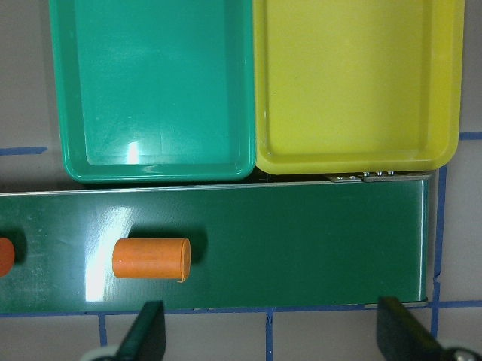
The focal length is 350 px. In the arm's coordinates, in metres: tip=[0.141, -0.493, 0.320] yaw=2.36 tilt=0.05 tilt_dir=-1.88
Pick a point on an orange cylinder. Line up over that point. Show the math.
Orange cylinder: pixel (138, 257)
Spot straight below the gripper: (258, 213)
Gap right in the image ~ -0.138 m
Gap up in the image ~ -0.044 m
Image right, in the arm's axes = (cos(yaw), sin(yaw)) = (cos(2.36), sin(2.36)) = (-0.710, 0.704)
Image up, in the arm's axes = (-sin(yaw), cos(yaw)) = (-0.704, -0.710)
Move = gap right * image right + gap up * image up = -0.138 * (-0.710, 0.704) + (-0.044) * (-0.704, -0.710) = (0.129, -0.066) m
New position = tip + move = (0.141, -0.493) + (0.129, -0.066) = (0.270, -0.559) m
Distance to move = sqrt(0.129**2 + (-0.066)**2) = 0.145 m
Lined up to begin with (within 0.02 m)? 0.145 >= 0.02, so no
